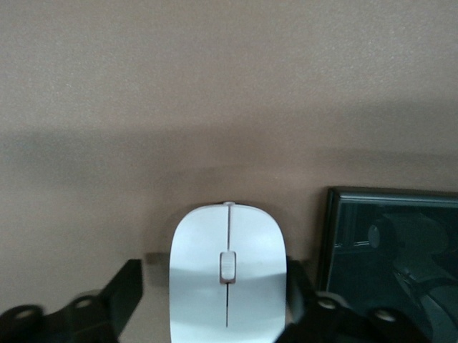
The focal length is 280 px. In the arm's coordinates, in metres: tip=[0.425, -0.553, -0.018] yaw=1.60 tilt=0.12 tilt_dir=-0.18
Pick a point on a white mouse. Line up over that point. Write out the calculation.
White mouse: at (227, 274)
Going straight down, the gripper lands at: (213, 279)
Offset right in the picture ≈ 0.011 m
Offset up in the picture ≈ 0.024 m
Picture right, in the arm's axes = (cos(yaw), sin(yaw)) = (cos(1.60), sin(1.60)) = (-0.029, 1.000)
Picture up, in the arm's axes = (-sin(yaw), cos(yaw)) = (-1.000, -0.029)
Move = offset right * picture right + offset up * picture up = 0.011 * (-0.029, 1.000) + 0.024 * (-1.000, -0.029) = (-0.024, 0.010) m
New position = tip + move = (0.425, -0.553) + (-0.024, 0.010) = (0.401, -0.543) m
Distance to move = sqrt((-0.024)^2 + 0.010^2) = 0.026 m
Lined up before moving (within 0.02 m)? 0.026 >= 0.02, so no
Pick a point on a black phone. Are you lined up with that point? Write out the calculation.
Black phone: at (390, 265)
Going straight down, the gripper lands at: (213, 279)
Offset right in the picture ≈ 0.087 m
Offset up in the picture ≈ 0.024 m
Picture right, in the arm's axes = (cos(yaw), sin(yaw)) = (cos(1.60), sin(1.60)) = (-0.029, 1.000)
Picture up, in the arm's axes = (-sin(yaw), cos(yaw)) = (-1.000, -0.029)
Move = offset right * picture right + offset up * picture up = 0.087 * (-0.029, 1.000) + 0.024 * (-1.000, -0.029) = (-0.027, 0.086) m
New position = tip + move = (0.425, -0.553) + (-0.027, 0.086) = (0.398, -0.467) m
Distance to move = sqrt((-0.027)^2 + 0.086^2) = 0.090 m
Lined up (within 0.02 m)? 0.090 >= 0.02, so no
